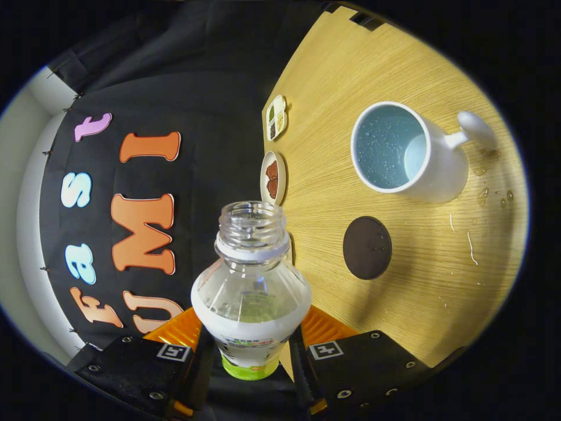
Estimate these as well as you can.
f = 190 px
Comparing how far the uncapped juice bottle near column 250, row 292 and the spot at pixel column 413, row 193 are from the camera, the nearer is the uncapped juice bottle near column 250, row 292.
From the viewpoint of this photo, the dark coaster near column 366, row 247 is 242 mm away.
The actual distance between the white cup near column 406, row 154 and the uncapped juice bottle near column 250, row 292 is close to 210 mm.
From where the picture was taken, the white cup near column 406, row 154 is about 168 mm away.
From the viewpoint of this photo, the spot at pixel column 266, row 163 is 634 mm away.
